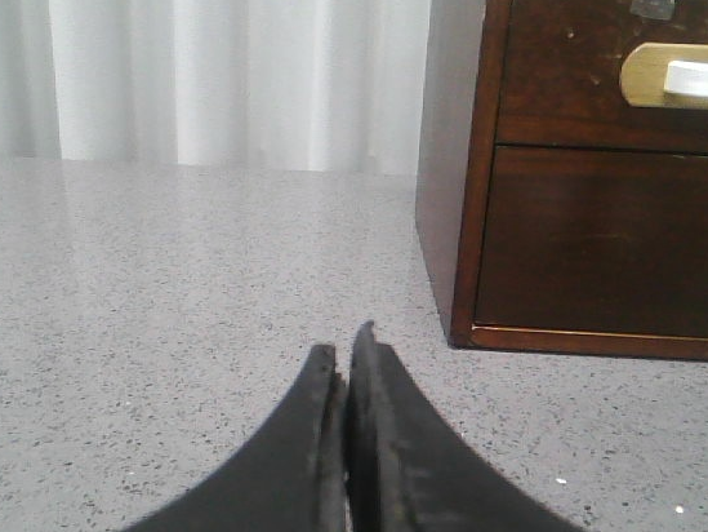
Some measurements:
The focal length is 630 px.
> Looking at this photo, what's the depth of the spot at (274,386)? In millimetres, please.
315 millimetres
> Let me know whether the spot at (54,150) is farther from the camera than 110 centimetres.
no
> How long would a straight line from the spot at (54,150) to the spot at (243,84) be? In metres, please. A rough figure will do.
0.24 metres
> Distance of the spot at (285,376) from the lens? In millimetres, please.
325 millimetres
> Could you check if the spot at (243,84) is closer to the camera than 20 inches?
no
